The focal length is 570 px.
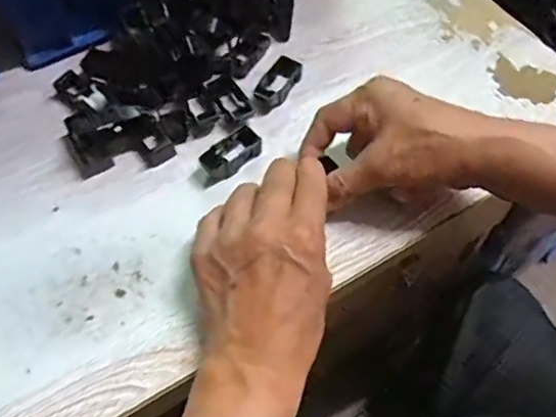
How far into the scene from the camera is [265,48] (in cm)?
50.3

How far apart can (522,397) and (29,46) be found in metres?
0.58

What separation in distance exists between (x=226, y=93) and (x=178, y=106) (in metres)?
0.04

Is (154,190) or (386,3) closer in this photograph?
(154,190)

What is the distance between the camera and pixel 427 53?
50.4 centimetres

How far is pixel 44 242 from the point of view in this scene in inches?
16.39

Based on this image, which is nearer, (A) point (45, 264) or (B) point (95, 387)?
(B) point (95, 387)

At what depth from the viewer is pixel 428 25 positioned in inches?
20.38

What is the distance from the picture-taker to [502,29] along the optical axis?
1.666ft

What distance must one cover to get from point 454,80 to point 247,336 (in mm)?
299

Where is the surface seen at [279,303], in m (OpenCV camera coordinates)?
(0.001, 0.055, 0.334)

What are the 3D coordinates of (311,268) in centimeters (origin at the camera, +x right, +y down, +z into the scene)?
(2.0, 3.6, 33.9)

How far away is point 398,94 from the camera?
1.238ft

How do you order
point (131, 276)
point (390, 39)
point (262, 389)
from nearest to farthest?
point (262, 389)
point (131, 276)
point (390, 39)

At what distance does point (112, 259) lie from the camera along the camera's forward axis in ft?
1.35

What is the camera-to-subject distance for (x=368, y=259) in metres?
0.41

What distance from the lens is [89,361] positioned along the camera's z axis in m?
0.38

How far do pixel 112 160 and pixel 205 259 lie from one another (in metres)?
0.15

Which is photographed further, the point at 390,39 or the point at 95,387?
the point at 390,39

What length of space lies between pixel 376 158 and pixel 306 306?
10.9 cm

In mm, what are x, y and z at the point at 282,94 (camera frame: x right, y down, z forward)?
(4, -95, 474)

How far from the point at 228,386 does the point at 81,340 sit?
0.395 ft

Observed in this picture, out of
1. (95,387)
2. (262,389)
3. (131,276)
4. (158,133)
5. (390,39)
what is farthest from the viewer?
(390,39)
